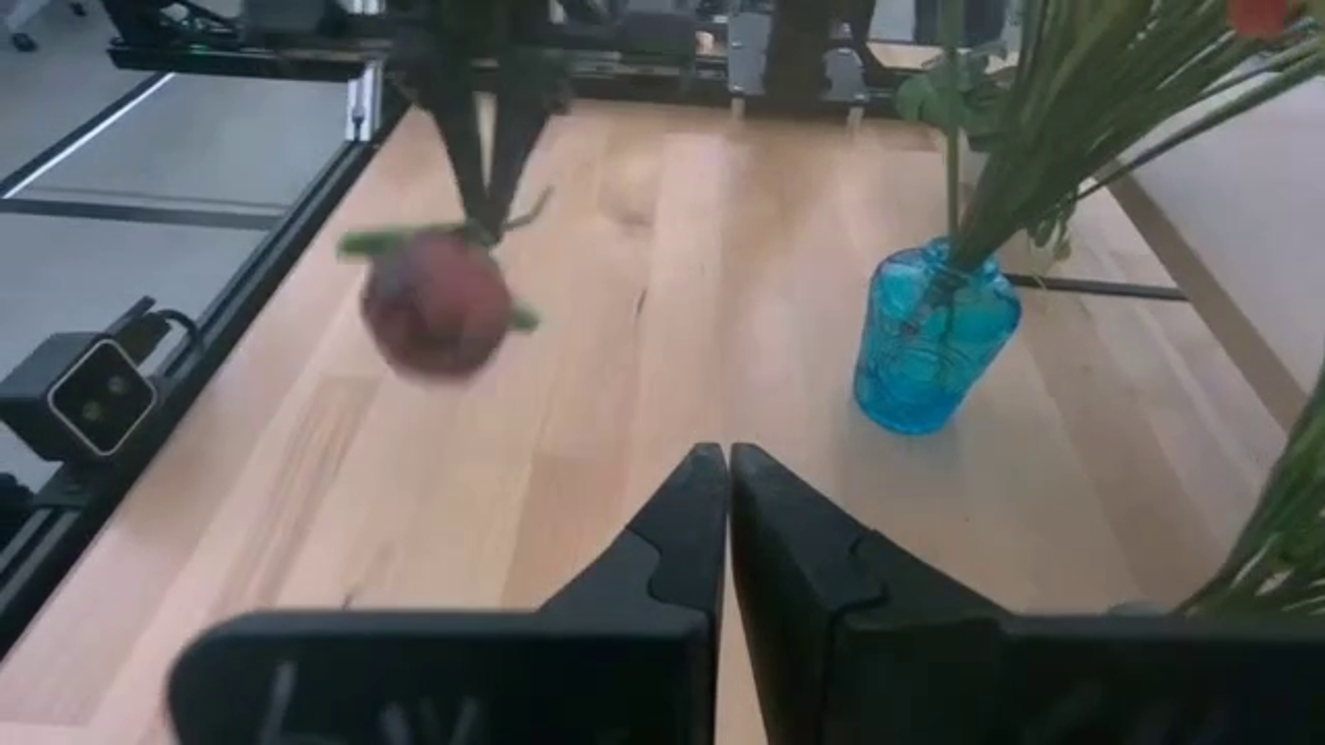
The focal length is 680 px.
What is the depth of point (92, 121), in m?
2.098
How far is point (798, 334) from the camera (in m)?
0.403
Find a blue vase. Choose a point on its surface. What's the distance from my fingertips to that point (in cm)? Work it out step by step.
Where the fingertips would meet: pixel (727, 482), depth ≈ 10.9 cm
Blue vase: pixel (945, 313), depth ≈ 30.9 cm
Ahead = object depth − fingertip depth = 30.9 − 10.9 = 20.0 cm
Right of the fingertips ≈ 12.0 cm
Down from the fingertips ≈ -4.3 cm
Distance = √(ahead² + right² + down²) = √(20.0² + 12.0² + (-4.3)²) = 23.7 cm
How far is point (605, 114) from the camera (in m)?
0.589
